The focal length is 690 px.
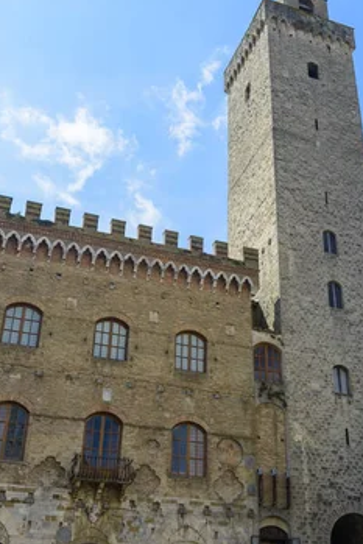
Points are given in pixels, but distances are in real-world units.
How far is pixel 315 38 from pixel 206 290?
17903mm

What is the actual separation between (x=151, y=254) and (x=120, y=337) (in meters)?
3.65

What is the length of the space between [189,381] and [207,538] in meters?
5.43

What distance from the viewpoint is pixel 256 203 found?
33.2 m

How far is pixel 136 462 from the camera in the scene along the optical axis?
74.5 feet

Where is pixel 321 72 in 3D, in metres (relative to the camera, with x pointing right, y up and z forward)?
(7.36, 10.45, 36.17)

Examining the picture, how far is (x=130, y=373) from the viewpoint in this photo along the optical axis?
2417 centimetres

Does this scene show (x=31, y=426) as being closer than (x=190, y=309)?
Yes

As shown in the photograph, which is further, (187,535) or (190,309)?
(190,309)

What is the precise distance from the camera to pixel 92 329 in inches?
970

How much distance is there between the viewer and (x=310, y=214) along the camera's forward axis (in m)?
31.3

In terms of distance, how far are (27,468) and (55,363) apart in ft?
11.9

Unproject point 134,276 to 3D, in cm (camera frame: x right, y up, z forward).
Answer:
(-175, -18, 2627)

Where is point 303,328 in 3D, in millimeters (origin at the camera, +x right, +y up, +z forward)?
(5031, -2319, 28240)

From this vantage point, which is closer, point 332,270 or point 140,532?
point 140,532

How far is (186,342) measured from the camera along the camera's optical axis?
84.4 ft

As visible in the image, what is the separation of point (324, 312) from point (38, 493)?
45.8 feet

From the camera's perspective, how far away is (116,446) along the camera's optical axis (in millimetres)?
22903

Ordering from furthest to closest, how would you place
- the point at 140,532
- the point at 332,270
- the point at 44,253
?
the point at 332,270 → the point at 44,253 → the point at 140,532

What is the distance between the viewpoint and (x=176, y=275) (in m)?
26.8

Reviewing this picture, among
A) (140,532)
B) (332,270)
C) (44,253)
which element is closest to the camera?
(140,532)

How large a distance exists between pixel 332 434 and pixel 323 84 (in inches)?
732

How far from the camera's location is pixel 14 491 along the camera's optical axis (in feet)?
69.1
